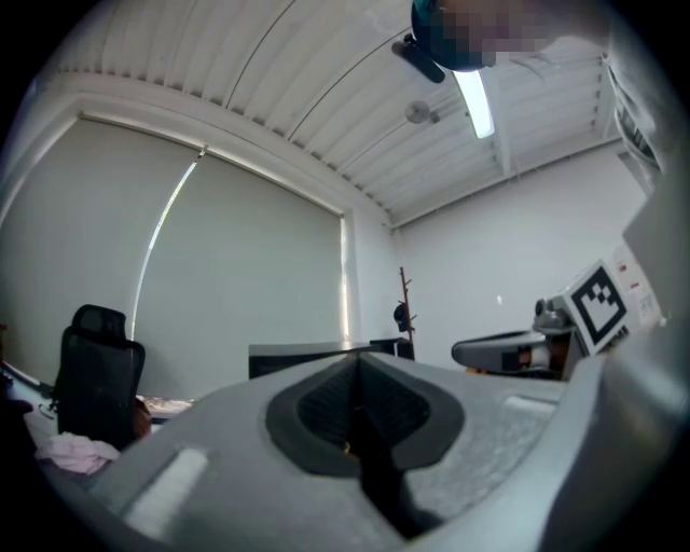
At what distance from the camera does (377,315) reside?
1752mm

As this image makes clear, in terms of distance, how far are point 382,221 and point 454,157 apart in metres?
1.330

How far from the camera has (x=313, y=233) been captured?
166.9 centimetres

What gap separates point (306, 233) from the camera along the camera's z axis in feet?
5.264

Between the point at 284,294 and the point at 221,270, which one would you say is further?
the point at 284,294

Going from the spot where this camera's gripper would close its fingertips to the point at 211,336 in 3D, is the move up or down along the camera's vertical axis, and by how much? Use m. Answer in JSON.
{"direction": "down", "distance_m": 0.349}

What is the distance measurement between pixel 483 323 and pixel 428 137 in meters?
2.173

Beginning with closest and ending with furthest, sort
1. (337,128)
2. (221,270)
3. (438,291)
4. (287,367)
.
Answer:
1. (287,367)
2. (221,270)
3. (337,128)
4. (438,291)

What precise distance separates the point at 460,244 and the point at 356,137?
1.813 m

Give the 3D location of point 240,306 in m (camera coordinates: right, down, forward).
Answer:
(-0.774, 0.231, 1.005)

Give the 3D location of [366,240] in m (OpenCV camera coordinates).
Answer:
(0.191, -0.415, 1.992)

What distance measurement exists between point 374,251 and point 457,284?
1155 millimetres

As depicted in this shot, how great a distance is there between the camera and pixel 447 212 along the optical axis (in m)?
2.097

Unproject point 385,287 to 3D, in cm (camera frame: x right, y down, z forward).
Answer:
(44.0, 16.8, 202.2)

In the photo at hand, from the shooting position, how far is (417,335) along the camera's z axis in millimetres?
2051

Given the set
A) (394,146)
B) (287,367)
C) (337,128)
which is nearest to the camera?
(287,367)

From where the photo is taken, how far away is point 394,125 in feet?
4.013

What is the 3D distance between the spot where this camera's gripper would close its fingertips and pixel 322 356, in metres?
0.259

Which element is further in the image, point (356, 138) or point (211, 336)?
point (356, 138)

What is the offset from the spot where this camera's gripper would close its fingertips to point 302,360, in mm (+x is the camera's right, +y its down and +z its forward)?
(-106, 123, 190)

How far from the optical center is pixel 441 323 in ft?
6.182

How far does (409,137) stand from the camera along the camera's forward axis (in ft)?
4.388

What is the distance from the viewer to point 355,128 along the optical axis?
49.42 inches

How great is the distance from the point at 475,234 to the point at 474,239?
0.079m

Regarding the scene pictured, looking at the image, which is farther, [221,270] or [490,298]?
[490,298]

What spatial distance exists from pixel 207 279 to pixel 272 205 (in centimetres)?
87.8

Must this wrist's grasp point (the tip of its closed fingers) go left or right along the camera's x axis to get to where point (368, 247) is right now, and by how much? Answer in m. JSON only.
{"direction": "right", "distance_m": 0.209}
